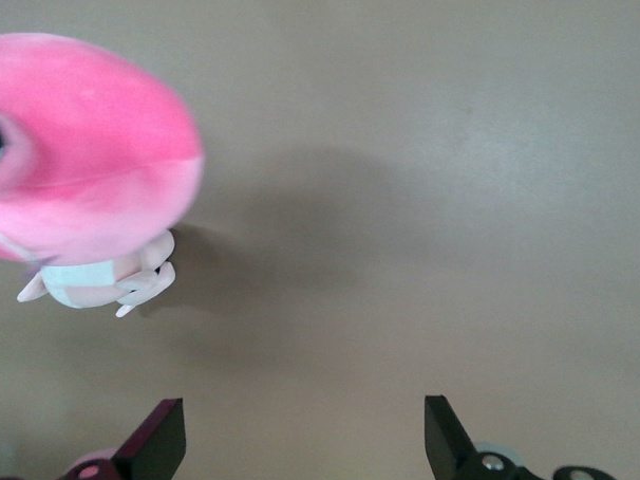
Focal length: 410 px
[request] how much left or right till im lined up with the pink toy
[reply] left 12.3 cm
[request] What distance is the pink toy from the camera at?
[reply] 23.4 cm
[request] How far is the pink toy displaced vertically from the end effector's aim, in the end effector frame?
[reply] up 11.0 cm
